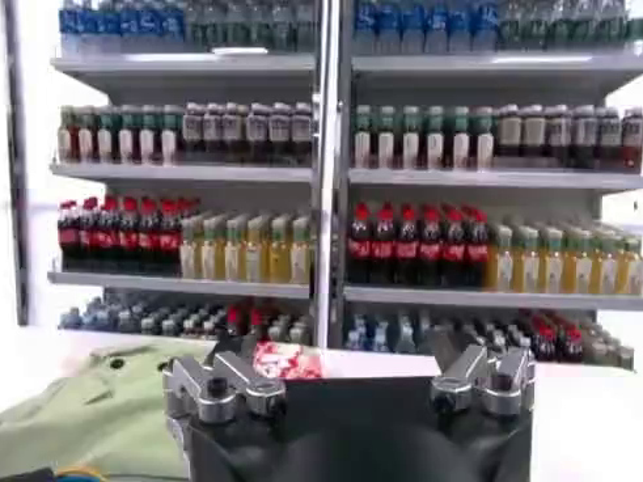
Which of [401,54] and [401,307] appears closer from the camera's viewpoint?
[401,54]

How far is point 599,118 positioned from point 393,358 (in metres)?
1.10

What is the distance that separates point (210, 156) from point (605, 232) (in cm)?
126.3

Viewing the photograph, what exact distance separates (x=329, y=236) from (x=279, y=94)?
0.67 metres

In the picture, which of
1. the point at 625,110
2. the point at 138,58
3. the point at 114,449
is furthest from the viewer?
the point at 138,58

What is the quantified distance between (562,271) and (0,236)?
250.3 centimetres

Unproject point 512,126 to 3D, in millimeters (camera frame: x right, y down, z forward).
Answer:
(575, -343, 1285)

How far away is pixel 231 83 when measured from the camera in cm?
156.4

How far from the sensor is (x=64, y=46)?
1511 mm

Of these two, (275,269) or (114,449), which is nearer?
(114,449)

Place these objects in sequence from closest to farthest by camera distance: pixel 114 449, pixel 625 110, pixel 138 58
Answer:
pixel 114 449, pixel 625 110, pixel 138 58

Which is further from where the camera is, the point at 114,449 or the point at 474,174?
the point at 474,174

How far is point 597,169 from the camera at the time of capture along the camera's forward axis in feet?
4.24

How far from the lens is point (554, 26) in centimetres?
128.3

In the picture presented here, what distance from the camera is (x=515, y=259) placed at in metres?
1.28

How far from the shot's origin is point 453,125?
4.331ft

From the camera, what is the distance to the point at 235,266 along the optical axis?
140.2 centimetres

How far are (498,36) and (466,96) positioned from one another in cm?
24.4

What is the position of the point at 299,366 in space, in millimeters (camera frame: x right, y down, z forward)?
(-28, 161, 558)

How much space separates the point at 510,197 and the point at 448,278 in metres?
0.48

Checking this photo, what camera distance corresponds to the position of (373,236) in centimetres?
135.2

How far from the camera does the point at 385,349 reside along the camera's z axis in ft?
4.42

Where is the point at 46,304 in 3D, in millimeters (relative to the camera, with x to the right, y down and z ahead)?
(-1382, 320, 2202)
